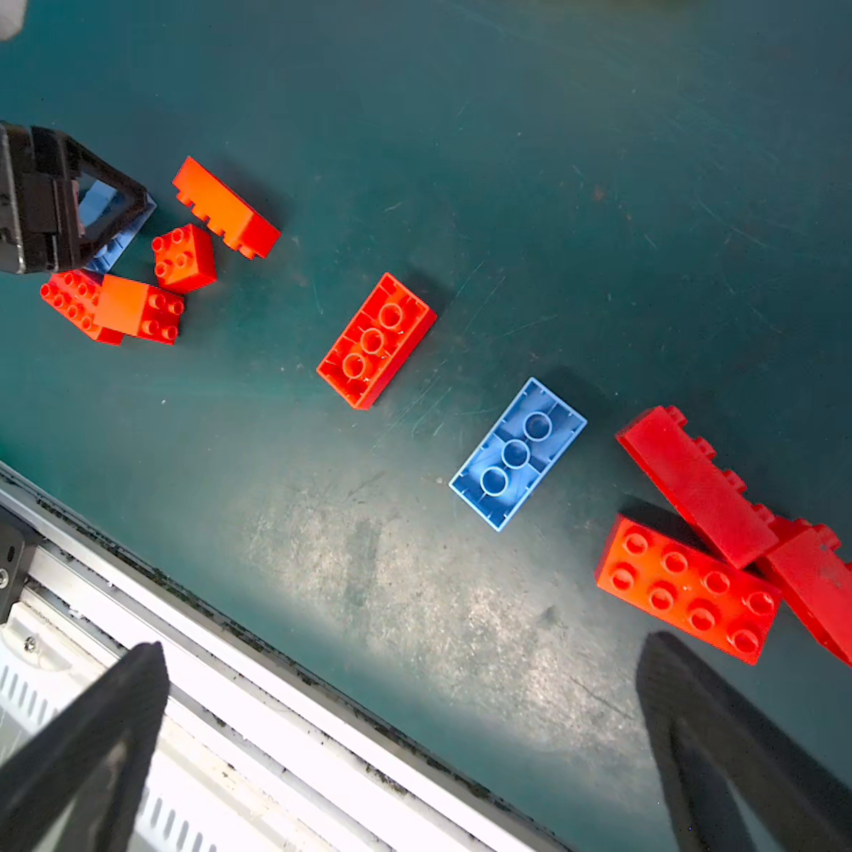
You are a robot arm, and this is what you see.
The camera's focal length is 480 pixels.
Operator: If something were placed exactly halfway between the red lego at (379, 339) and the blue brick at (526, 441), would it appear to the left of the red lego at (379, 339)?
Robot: no
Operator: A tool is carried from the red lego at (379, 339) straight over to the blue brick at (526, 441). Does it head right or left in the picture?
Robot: right
